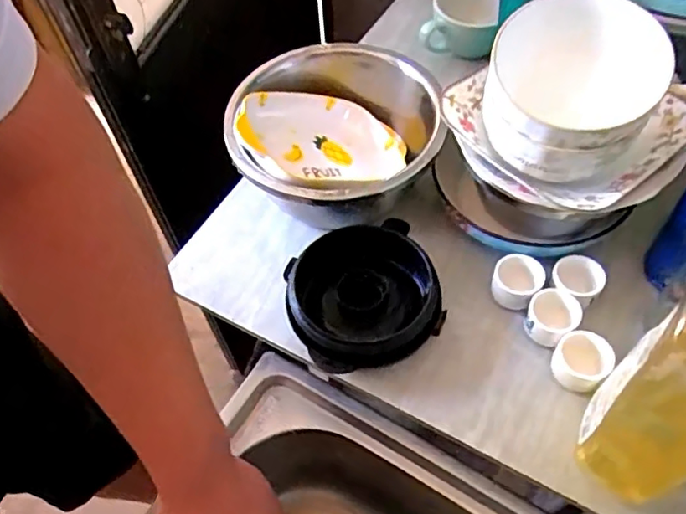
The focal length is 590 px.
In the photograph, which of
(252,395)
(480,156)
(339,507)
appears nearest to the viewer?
(480,156)

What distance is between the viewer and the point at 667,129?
521 mm

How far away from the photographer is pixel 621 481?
1.415ft

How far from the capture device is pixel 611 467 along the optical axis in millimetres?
435

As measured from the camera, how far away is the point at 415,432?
54.6cm

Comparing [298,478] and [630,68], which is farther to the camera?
[298,478]

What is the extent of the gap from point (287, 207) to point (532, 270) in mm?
248

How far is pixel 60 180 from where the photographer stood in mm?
299

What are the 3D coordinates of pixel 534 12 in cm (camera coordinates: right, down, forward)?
(15.4, -19.6, 47.4)

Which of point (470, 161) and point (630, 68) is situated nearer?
point (630, 68)

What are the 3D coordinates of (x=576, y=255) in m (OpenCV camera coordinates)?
(0.211, -0.001, 0.533)

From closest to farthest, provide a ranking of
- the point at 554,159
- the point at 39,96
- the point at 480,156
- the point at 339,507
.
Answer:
the point at 39,96 < the point at 554,159 < the point at 480,156 < the point at 339,507

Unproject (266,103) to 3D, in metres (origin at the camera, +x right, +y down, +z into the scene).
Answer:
(-0.078, -0.157, 0.598)

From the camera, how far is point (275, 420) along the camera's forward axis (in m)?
0.558

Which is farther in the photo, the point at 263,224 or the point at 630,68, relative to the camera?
the point at 263,224

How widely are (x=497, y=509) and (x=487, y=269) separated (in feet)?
0.707

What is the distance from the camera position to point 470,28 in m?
0.697

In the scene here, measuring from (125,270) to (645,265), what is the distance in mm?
466

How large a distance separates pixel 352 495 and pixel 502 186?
366 millimetres

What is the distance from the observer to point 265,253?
1.961 feet

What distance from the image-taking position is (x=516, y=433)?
0.487 m

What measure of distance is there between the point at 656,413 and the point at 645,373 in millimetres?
71

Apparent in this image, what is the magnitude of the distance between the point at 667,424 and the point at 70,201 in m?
0.400
